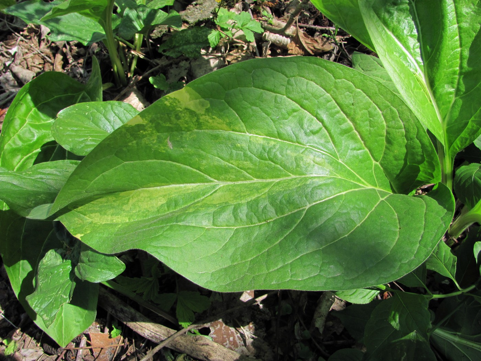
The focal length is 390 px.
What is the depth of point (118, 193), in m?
0.328
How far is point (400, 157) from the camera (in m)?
0.340
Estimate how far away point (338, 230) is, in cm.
30.2
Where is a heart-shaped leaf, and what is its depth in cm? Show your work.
Position in the image: (266, 181)
Edge pixels: (64, 187), (445, 187)
Size in pixels = 445 - 64 = 381 px
Real size ≈ 31.0 cm
Depth = focal length * real size / size in pixels = 390 * 31.0 / 381 = 31.7 cm
